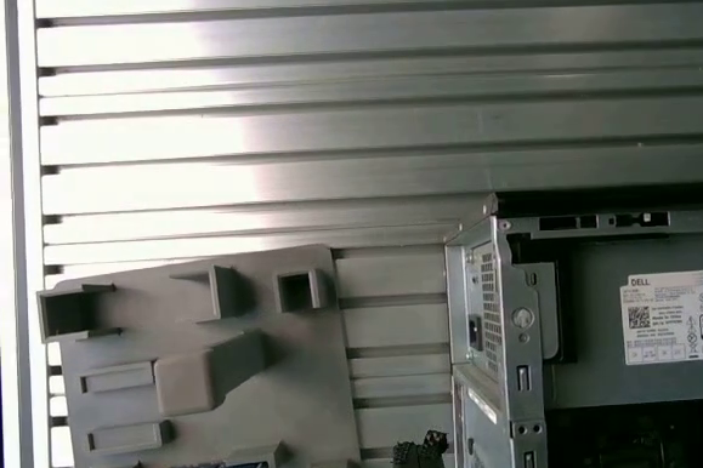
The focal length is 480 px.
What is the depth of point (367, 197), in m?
0.383
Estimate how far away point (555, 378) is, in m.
0.225
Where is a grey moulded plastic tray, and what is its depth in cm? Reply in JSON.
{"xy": [207, 366], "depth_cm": 23.4}
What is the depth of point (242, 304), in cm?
37.2
